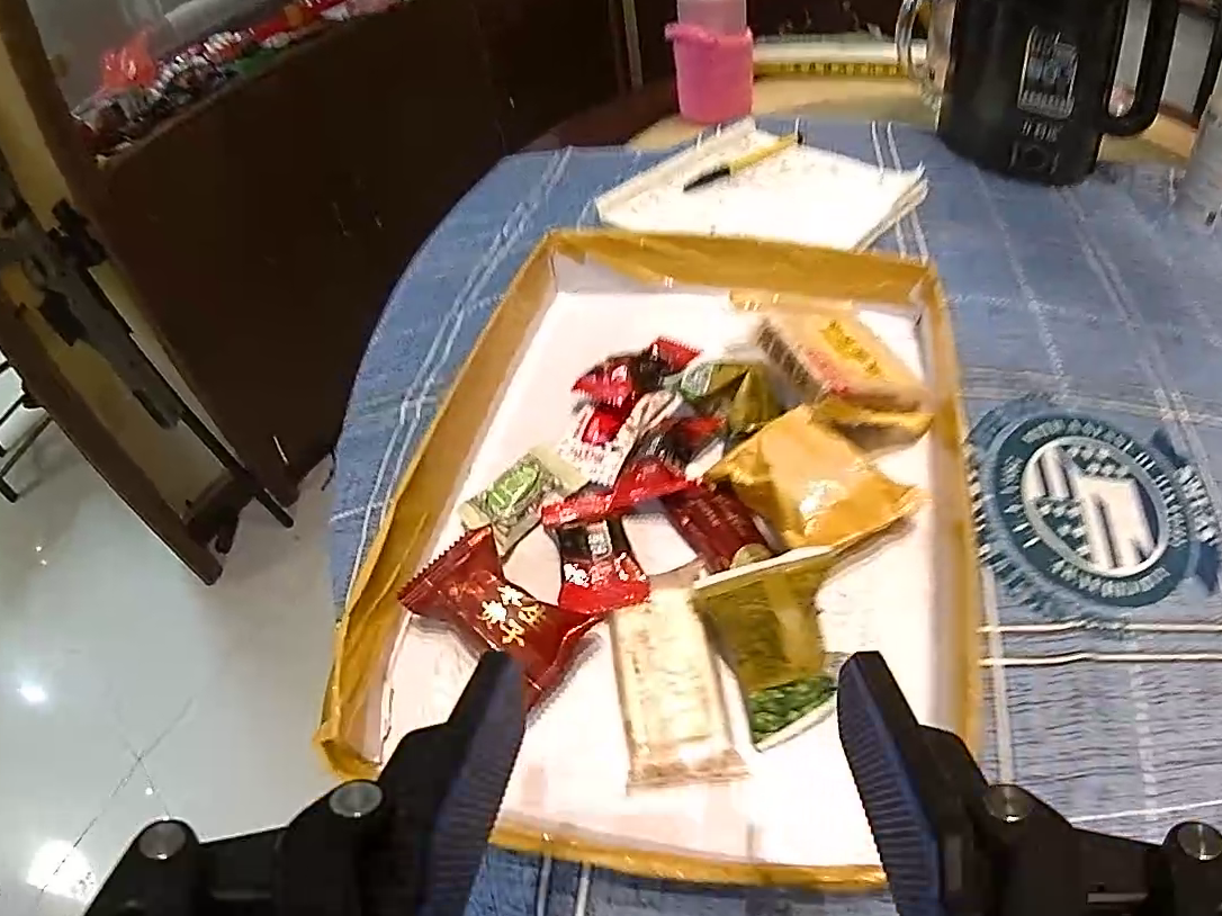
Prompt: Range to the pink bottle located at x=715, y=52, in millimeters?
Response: The camera is 555 millimeters from the pink bottle located at x=715, y=52.

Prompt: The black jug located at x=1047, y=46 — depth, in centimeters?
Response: Approximately 39.3 centimeters.

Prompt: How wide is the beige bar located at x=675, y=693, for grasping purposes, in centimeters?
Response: 3.9 centimeters wide.

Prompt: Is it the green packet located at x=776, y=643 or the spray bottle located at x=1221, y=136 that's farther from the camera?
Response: The spray bottle.

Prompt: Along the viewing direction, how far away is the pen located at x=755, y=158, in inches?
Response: 19.4 inches, roughly.

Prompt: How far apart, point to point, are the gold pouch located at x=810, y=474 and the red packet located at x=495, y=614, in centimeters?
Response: 13.5 centimeters or so.

